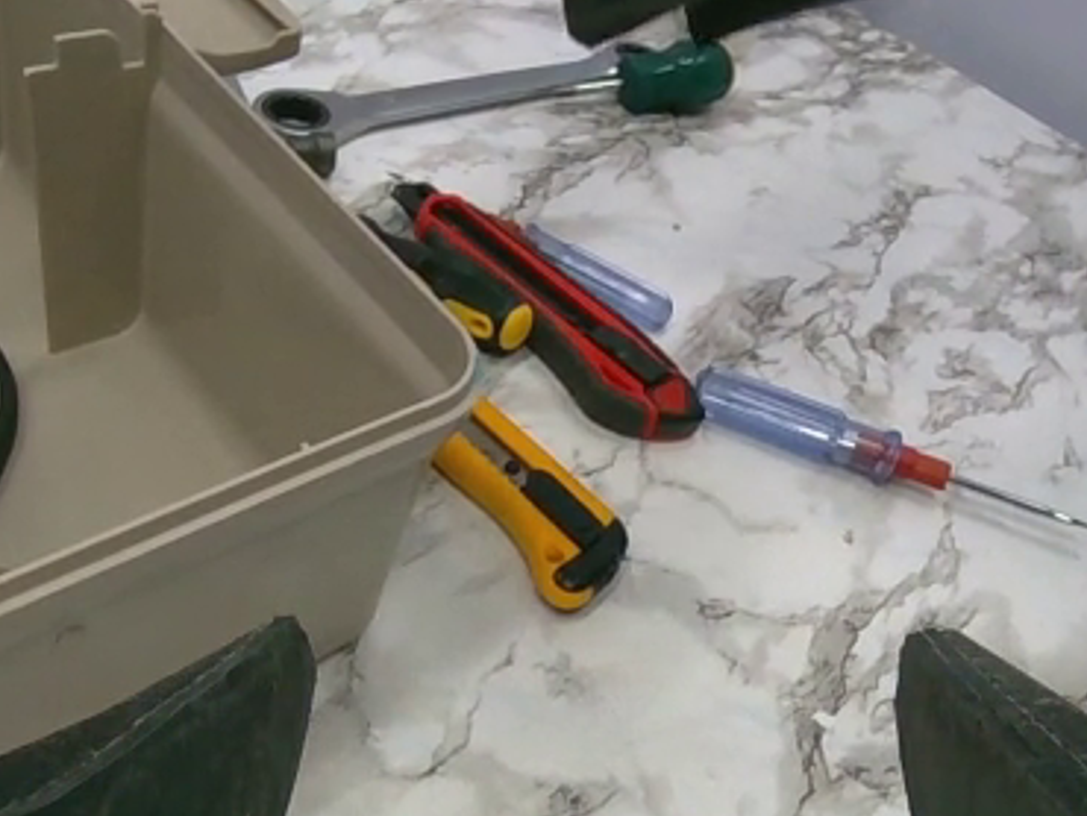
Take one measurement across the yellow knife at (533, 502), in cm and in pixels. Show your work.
Real size ≈ 3.0 cm
Endpoints: (503, 532), (566, 470)
Size in the image = sqrt((566 - 503)^2 + (532 - 470)^2) = 88 px
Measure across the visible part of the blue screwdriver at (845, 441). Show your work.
Real size ≈ 16.5 cm
Endpoints: (695, 387), (1073, 525)
Size in the image = sqrt((1073 - 695)^2 + (525 - 387)^2) = 402 px
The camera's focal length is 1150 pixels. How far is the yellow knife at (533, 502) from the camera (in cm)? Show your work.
Depth = focal length * real size / size in the image = 1150 * 3.0 / 88 = 39.2 cm
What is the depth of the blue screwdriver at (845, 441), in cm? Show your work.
Depth = focal length * real size / size in the image = 1150 * 16.5 / 402 = 47.2 cm
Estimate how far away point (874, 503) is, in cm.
44.2
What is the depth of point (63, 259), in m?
0.35
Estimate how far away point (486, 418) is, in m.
0.39
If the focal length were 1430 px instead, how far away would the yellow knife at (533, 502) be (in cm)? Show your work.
Depth = focal length * real size / size in the image = 1430 * 3.0 / 88 = 48.8 cm
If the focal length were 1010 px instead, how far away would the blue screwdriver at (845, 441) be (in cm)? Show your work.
Depth = focal length * real size / size in the image = 1010 * 16.5 / 402 = 41.5 cm
